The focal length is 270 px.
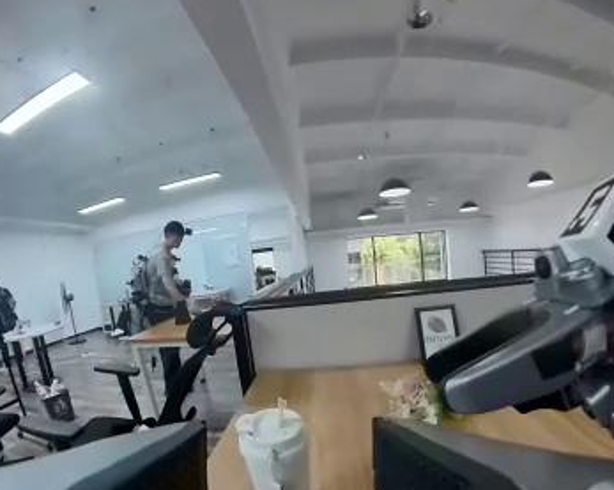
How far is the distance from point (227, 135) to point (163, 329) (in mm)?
4216

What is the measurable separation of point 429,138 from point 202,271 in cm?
583.4

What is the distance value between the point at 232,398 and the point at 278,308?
71.01 inches

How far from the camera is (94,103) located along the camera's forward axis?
3.040 meters

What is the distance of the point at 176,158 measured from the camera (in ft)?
17.565

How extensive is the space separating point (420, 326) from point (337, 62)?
378.7 centimetres

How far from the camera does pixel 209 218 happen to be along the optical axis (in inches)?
229.82

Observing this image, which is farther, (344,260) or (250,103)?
(344,260)

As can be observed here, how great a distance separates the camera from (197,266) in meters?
5.743

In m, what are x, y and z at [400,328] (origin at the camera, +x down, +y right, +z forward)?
(0.298, 0.350, 0.921)

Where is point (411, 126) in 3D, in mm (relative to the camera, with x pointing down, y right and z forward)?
(-2402, 2055, 5094)

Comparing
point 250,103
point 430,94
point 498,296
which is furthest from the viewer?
point 430,94

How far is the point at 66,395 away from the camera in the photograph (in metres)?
1.632

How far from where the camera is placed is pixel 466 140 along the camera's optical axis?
569.8 centimetres

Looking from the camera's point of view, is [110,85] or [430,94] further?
[430,94]

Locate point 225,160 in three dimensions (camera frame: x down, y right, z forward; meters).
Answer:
(-1.935, -1.786, 5.827)

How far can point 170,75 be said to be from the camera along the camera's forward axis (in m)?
3.115

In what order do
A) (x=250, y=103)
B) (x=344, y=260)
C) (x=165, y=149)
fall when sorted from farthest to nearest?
1. (x=344, y=260)
2. (x=165, y=149)
3. (x=250, y=103)

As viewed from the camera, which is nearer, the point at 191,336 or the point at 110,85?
the point at 191,336

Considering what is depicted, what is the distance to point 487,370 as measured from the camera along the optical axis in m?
0.121

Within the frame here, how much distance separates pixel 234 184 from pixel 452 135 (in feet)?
16.099

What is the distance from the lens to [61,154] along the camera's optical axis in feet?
12.348

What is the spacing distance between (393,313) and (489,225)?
295.17 inches
